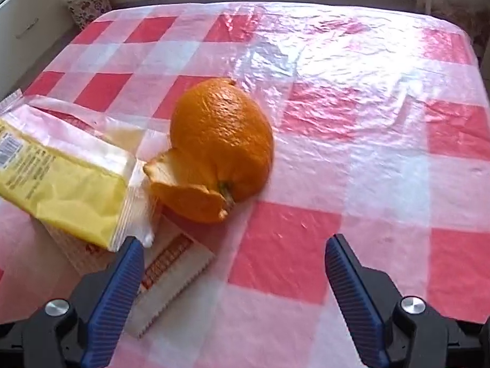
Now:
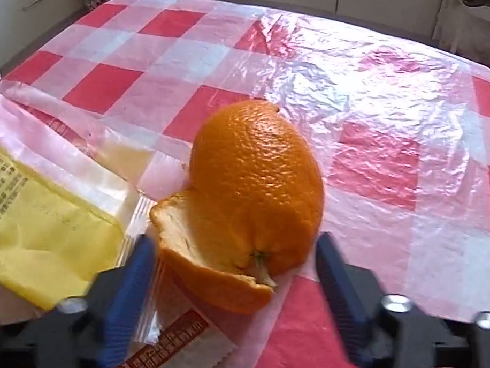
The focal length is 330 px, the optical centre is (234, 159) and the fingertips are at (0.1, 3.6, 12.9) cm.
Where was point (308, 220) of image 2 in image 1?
[257, 156]
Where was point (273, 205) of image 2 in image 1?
[226, 147]
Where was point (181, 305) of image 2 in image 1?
[173, 231]
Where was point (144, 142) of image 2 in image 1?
[137, 124]
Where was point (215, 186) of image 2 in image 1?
[186, 141]
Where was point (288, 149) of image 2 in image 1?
[236, 108]
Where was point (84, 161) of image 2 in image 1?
[94, 141]
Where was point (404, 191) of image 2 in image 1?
[343, 128]
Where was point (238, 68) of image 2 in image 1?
[206, 57]
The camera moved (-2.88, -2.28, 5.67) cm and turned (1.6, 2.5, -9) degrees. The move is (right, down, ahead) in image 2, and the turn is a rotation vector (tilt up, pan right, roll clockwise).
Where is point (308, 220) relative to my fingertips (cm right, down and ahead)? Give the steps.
Same point in image 1: (257, 156)
Lens distortion: small
With the camera's turn undone = (257, 156) rotated by (-1.6, -2.5, 9) degrees = (242, 168)
Disparity in x = 242 − 308 = -66 px
Pixels from centre = 242 − 234 = 8 px
Depth = (focal length × move right − pixels from centre × move ahead) / disparity = (330 × (-2.88) − 8 × 5.67) / (-66) = (-950.4 − 45.36) / (-66) = -995.76 / (-66) = 15.1 cm
Right of the camera ≈ 3.5 cm
Down from the camera ≈ 2.9 cm
Offset = (right, down, depth) − fingertips = (3.5, 2.9, 15.1) − (0.1, 3.6, 12.9) = (3.4, -0.7, 2.2) cm
Between the fingers? no
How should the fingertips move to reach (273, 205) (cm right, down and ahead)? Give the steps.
Same point in image 1: (226, 147)
Lens distortion: small
With the camera's turn undone = (226, 147) rotated by (-1.6, -2.5, 9) degrees = (213, 154)
Disparity in x = 213 − 273 = -60 px
Pixels from centre = 213 − 234 = -21 px
Depth = (focal length × move right − pixels from centre × move ahead) / disparity = (330 × (-2.88) − (-21) × 5.67) / (-60) = (-950.4 − (-119.07)) / (-60) = -831.33 / (-60) = 13.9 cm
Right of the camera = (x − centre x) × depth / focal length = (273 − 234) × 13.9 / 330 = 1.6 cm
Down from the camera = (y − centre y) × depth / focal length = (205 − 159) × 13.9 / 330 = 1.9 cm
Offset = (right, down, depth) − fingertips = (1.6, 1.9, 13.9) − (0.1, 3.6, 12.9) = (1.5, -1.7, 1.0) cm
Between the fingers? maybe
